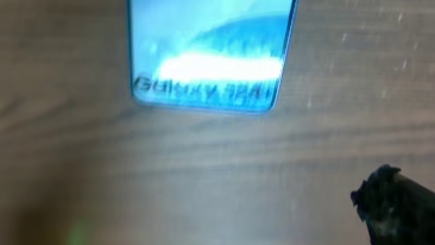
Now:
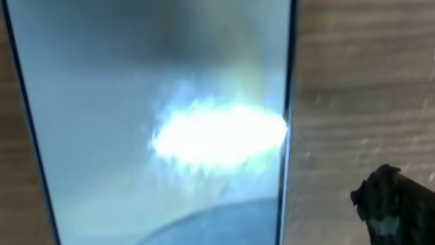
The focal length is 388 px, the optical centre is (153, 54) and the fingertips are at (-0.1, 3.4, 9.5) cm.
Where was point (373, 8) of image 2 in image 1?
out of view
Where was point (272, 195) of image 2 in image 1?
[285, 14]
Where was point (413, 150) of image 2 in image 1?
out of view
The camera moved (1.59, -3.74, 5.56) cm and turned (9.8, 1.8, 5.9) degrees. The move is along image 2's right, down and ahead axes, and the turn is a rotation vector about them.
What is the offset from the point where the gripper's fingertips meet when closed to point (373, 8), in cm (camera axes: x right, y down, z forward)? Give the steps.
In image 1: out of view, so can't triangulate
Depth by eye ≈ 10.4 cm
Right of the camera = (x − centre x) × depth ÷ focal length = (373 − 153) × 10.4 ÷ 388 = 5.9 cm
Down from the camera = (y − centre y) × depth ÷ focal length = (8 − 54) × 10.4 ÷ 388 = -1.2 cm
Offset = (right, down, depth) − fingertips = (5.9, -1.2, 10.4) − (-0.1, 3.4, 9.5) = (6.0, -4.6, 0.9) cm
Between the fingers? no
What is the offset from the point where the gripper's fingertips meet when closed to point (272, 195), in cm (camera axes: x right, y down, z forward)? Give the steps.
In image 1: (285, 14)
Lens distortion: small
With the camera's turn undone = (285, 14) rotated by (-9.8, -1.8, -5.9) degrees = (269, 68)
Shift in y = 68 − 195 = -127 px
Pixels from centre = 68 − 54 = 14 px
Depth = (focal length × move down − pixels from centre × move ahead) ÷ shift = (388 × (-3.74) − 14 × 5.56) ÷ (-127) = (-1451.12 − 77.84) ÷ (-127) = -1528.96 ÷ (-127) = 12.0 cm
Right of the camera = (x − centre x) × depth ÷ focal length = (272 − 153) × 12.0 ÷ 388 = 3.7 cm
Down from the camera = (y − centre y) × depth ÷ focal length = (195 − 54) × 12.0 ÷ 388 = 4.4 cm
Offset = (right, down, depth) − fingertips = (3.7, 4.4, 12.0) − (-0.1, 3.4, 9.5) = (3.8, 1.0, 2.5) cm
Between the fingers? no
